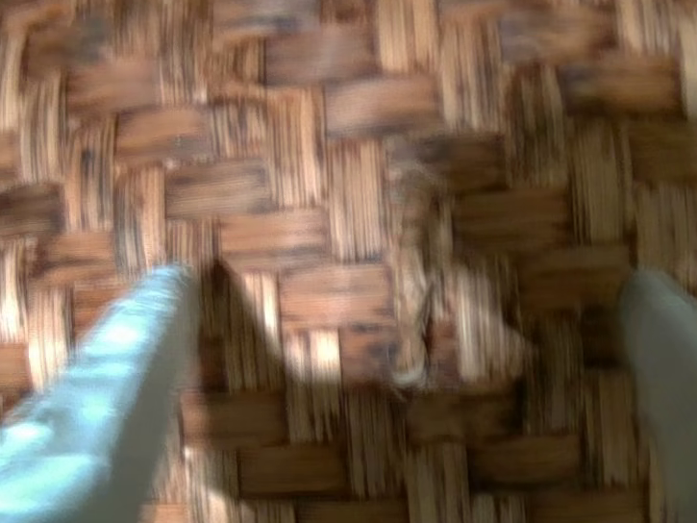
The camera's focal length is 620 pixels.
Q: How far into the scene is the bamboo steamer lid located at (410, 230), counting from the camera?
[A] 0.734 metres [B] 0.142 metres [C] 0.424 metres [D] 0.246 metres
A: B
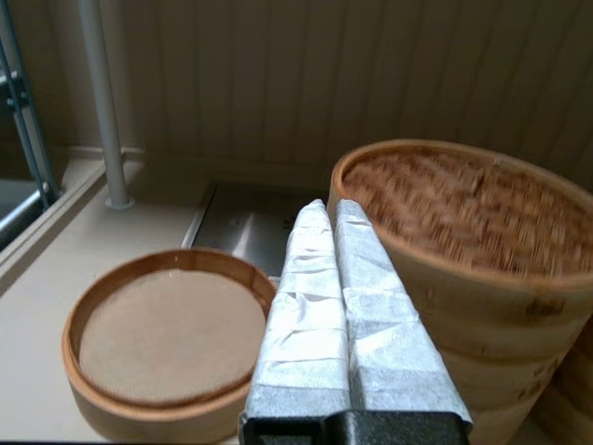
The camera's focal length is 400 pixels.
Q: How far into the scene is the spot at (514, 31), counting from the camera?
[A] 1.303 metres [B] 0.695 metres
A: B
